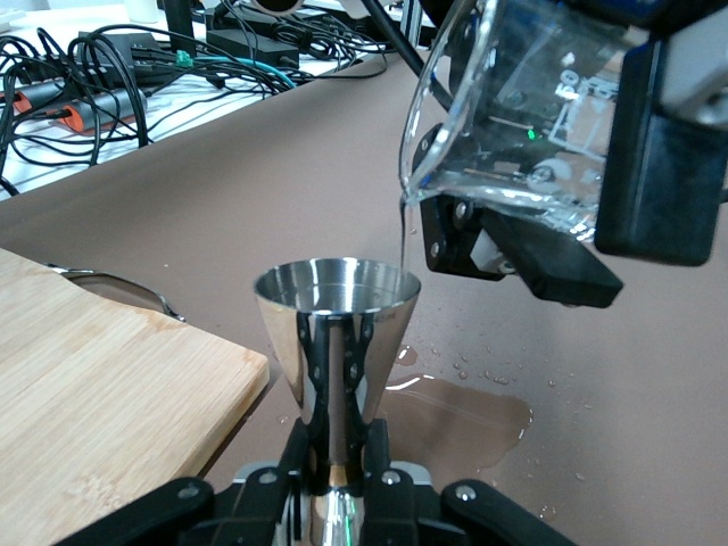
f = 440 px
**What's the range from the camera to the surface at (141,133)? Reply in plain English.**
Estimated at 48.9 centimeters.

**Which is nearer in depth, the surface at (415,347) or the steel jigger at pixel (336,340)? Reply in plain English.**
The steel jigger at pixel (336,340) is closest.

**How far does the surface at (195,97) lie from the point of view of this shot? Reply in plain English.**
63.4 centimeters from the camera.

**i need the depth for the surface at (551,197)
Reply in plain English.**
Looks like 14.9 centimeters.

